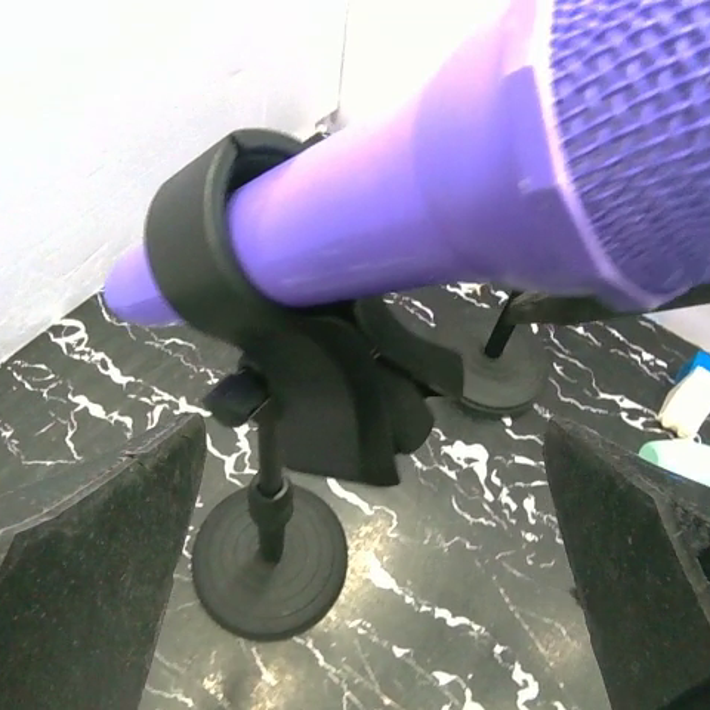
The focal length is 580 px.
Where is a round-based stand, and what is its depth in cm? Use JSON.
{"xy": [265, 599], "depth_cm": 39.0}
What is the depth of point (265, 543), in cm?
36.7
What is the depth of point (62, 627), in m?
0.08
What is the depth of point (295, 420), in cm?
16.9
